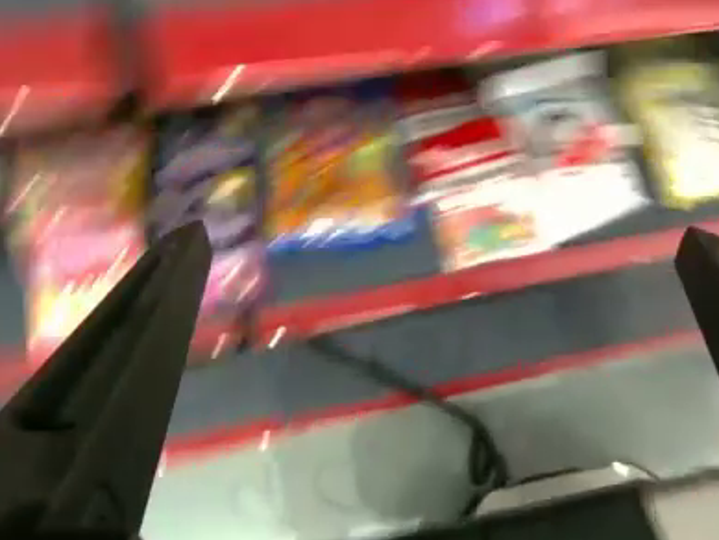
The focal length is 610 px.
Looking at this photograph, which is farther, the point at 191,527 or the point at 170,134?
the point at 191,527

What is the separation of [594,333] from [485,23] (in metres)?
0.914

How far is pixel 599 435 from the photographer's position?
1.136 metres

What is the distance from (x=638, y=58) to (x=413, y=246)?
1.398 feet

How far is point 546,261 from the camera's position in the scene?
27.28 inches

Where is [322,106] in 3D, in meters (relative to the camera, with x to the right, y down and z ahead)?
(-0.042, -0.190, 0.703)

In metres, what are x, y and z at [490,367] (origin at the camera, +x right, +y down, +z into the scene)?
(0.234, 0.172, 1.056)

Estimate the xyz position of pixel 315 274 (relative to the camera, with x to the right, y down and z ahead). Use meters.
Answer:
(-0.047, 0.005, 0.656)

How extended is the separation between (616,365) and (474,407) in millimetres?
311

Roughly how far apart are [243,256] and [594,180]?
1.397ft

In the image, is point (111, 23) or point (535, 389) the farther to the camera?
point (535, 389)

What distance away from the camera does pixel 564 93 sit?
2.346 feet

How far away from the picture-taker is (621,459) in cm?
112.1

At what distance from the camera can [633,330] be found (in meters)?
1.108

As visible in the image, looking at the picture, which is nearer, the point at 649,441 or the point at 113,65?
the point at 113,65

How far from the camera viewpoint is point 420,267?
66.9 cm

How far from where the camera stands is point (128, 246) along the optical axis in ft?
2.096

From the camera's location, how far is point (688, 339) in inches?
46.61

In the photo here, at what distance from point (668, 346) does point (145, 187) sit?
100.8 centimetres

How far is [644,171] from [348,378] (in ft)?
1.818

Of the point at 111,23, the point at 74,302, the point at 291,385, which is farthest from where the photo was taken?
the point at 291,385

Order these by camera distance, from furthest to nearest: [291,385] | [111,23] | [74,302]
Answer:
[291,385] → [74,302] → [111,23]

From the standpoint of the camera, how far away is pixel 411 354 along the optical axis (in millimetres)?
1051
